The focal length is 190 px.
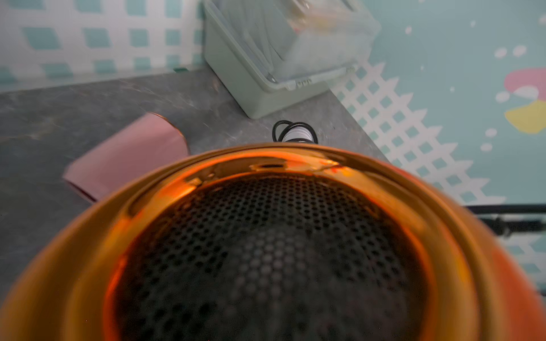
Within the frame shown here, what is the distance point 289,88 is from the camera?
1.155 feet

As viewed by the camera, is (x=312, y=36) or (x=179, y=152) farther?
(x=312, y=36)

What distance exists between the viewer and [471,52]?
0.460 meters

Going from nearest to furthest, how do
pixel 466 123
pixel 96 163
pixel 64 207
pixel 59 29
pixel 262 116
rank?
pixel 96 163 < pixel 64 207 < pixel 59 29 < pixel 262 116 < pixel 466 123

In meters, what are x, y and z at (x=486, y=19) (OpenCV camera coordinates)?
(0.475, -0.308, 0.427)

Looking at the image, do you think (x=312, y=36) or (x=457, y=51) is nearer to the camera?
(x=312, y=36)

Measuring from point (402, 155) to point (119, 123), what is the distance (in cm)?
76.3

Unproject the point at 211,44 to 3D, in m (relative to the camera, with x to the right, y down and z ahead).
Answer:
(-0.133, -0.235, 0.394)

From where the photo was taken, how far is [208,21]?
368mm

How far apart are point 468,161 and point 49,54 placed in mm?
934

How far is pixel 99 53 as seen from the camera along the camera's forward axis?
12.47 inches

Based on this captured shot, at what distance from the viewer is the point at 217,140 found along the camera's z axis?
1.180 feet

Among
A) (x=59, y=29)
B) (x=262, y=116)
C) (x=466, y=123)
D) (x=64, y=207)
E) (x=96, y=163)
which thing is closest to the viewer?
(x=96, y=163)

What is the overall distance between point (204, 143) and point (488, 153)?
71.9 cm

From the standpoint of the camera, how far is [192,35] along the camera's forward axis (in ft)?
1.309

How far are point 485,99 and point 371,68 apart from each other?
0.955ft

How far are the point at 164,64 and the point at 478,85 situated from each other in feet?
2.450

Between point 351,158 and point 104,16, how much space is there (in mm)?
415

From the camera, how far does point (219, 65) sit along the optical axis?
0.404m

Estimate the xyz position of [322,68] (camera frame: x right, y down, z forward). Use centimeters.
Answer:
(10.4, -20.3, 42.7)

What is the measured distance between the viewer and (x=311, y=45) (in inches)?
12.97

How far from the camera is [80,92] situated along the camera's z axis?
286mm

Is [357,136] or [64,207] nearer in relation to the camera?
[64,207]
